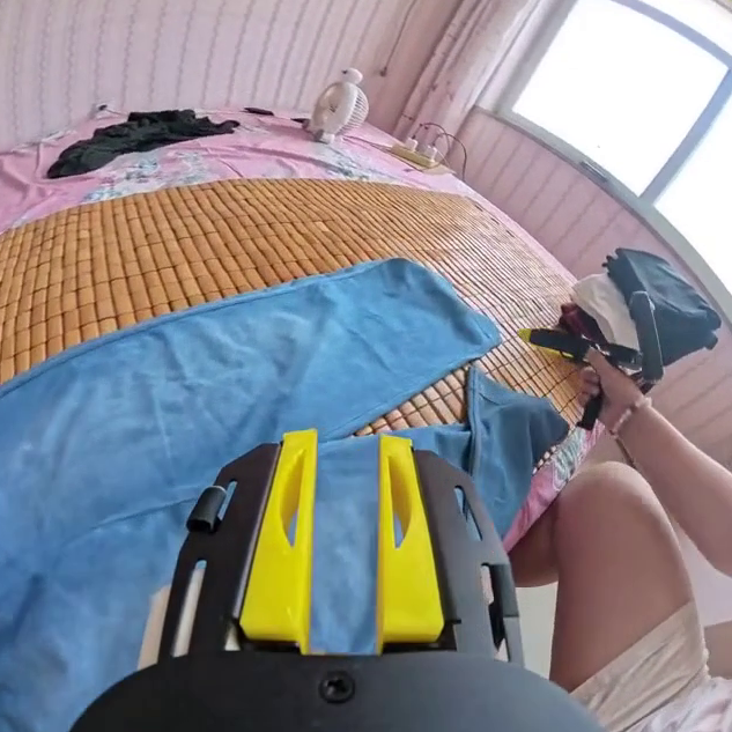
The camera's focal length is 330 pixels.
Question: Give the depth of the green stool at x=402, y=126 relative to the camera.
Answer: I don't see any green stool in this image.

Question: Point to the blue jeans.
Answer: x=138, y=421

Question: Please verify whether the lens is less than 0.2m from the surface at x=599, y=607.
Answer: No

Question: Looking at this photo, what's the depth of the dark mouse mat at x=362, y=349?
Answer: No dark mouse mat in view, so I can't say.

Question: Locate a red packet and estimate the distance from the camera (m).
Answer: I don't see any red packet in this image.

